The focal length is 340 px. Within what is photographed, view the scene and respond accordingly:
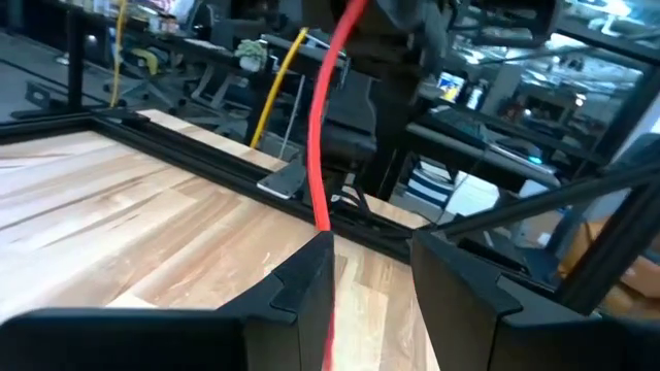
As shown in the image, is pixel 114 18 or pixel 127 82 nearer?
pixel 114 18

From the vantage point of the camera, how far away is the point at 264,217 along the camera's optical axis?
1.445 ft

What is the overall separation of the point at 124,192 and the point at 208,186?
4.18 inches

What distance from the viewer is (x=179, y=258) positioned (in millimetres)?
325

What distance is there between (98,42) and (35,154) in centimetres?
359.3

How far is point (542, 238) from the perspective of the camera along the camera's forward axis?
145.6 centimetres

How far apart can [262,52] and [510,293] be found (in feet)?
5.897

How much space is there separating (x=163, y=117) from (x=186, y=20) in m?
1.802

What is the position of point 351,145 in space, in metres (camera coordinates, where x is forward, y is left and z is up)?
(0.406, -0.022, 0.052)

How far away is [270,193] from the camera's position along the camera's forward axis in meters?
0.468

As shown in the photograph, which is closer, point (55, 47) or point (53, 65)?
point (53, 65)

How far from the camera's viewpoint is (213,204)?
1.411 ft

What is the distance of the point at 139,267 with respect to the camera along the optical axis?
0.978 feet

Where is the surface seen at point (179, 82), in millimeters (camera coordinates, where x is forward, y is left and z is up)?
(3135, 1448, 1001)

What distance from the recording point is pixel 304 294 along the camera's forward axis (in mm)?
65

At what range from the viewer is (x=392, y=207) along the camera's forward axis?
60.3 centimetres

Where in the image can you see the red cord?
(318, 177)

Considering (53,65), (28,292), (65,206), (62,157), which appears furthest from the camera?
(53,65)
